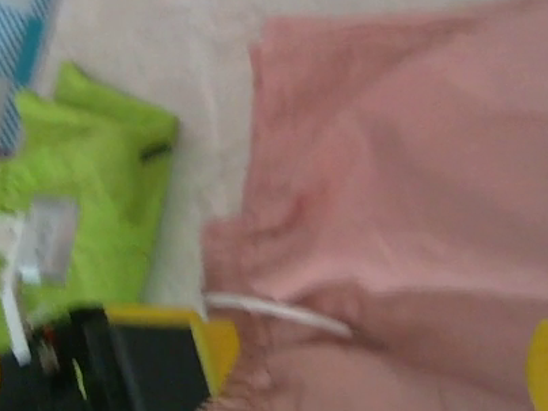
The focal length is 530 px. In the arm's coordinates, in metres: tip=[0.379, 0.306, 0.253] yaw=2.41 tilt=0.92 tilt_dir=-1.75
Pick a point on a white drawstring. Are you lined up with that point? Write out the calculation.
White drawstring: at (221, 300)
Going straight down, the gripper lands at: (494, 322)
Error right in the picture ≈ -0.139 m
Error up in the picture ≈ 0.012 m
Picture right, in the arm's axes = (cos(yaw), sin(yaw)) = (cos(2.41), sin(2.41)) = (-0.744, 0.668)
Picture up, in the arm's axes = (-sin(yaw), cos(yaw)) = (-0.668, -0.744)
Move = error right × picture right + error up × picture up = -0.139 × (-0.744, 0.668) + 0.012 × (-0.668, -0.744) = (0.095, -0.102) m
Goal = tip + move = (0.379, 0.306) + (0.095, -0.102) = (0.474, 0.204) m
Distance to move = √(0.095² + (-0.102)²) = 0.139 m
Lined up (within 0.02 m)? 0.139 ≥ 0.02, so no
